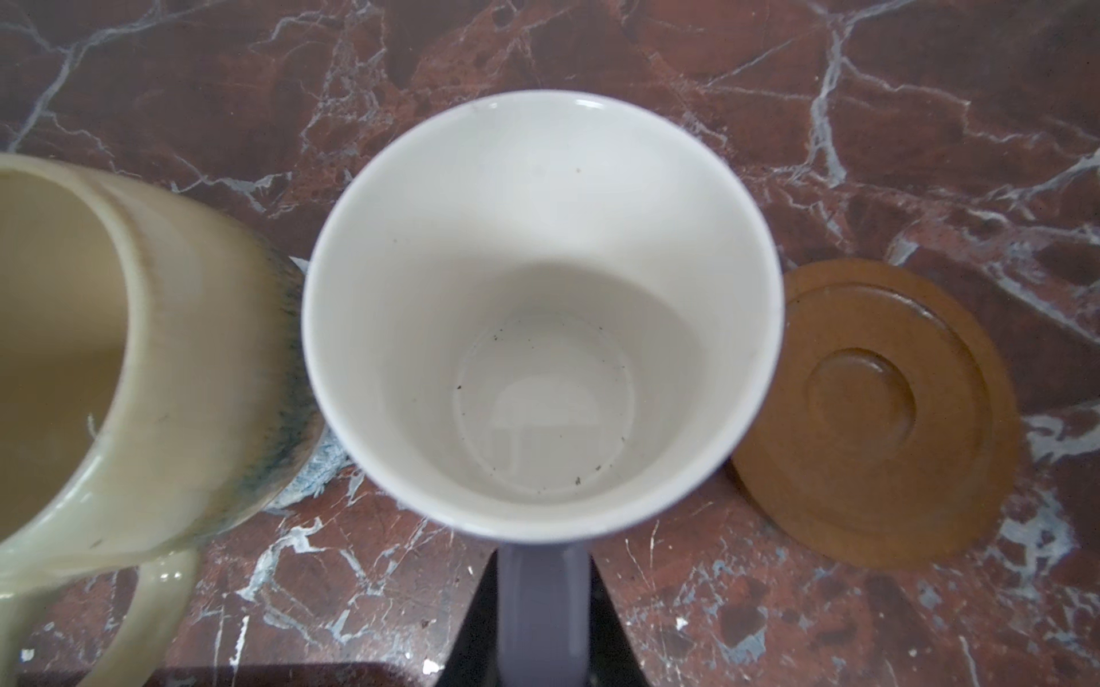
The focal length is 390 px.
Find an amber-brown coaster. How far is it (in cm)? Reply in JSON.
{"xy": [876, 454], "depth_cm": 14.7}
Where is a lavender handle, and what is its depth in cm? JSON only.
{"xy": [544, 576], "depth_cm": 6.3}
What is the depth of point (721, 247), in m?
0.08
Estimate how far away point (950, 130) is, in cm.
17.5
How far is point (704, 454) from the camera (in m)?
0.06
